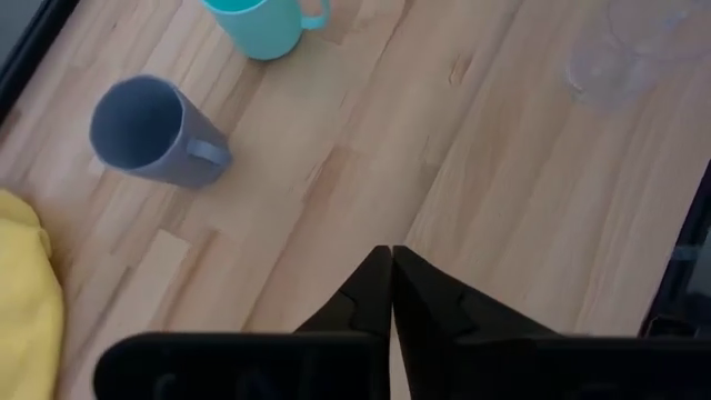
Input: Tell me the distance from the camera to the surface at (379, 175). Answer in cm. Roughly is fine. Reply in plain English.
Output: From where the picture was taken, the surface at (379, 175) is about 38 centimetres away.
Input: What is the depth value of the grey-blue mug at (150, 131), in cm? Roughly is fine. Reply in plain English.
Output: The distance between the camera and the grey-blue mug at (150, 131) comes out to 36 centimetres.
Input: What distance separates the surface at (71, 206) from the cyan mug at (261, 22), in cm? Roughly is fine. Reply in plain English.
Output: The segment joining the surface at (71, 206) and the cyan mug at (261, 22) has a length of 30 centimetres.
Input: Note to self: check how much farther the surface at (213, 266) is from the camera than the surface at (567, 218). Answer in cm. Roughly is fine. Reply in plain English.
Output: Along the optical axis, the surface at (213, 266) is offset behind the surface at (567, 218) by 6 centimetres.
Input: Is the cyan mug at (261, 22) at less than 20 centimetres from the camera? Write 1 for yes and 0 for no.
Output: 0
Input: the depth at the surface at (181, 325), in cm? Roughly is fine. Reply in plain English.
Output: Measured from the camera, the surface at (181, 325) is 37 centimetres away.
Input: How far off is the surface at (380, 75) from whoever took this picture, in cm? Roughly is fine. Reply in plain English.
Output: In camera coordinates, the surface at (380, 75) has a depth of 39 centimetres.
Input: what is distance of the surface at (251, 46) to the camera
Answer in cm. Roughly is fine. Reply in plain English.
Output: Relative to the camera, the surface at (251, 46) sits at a depth of 37 centimetres.
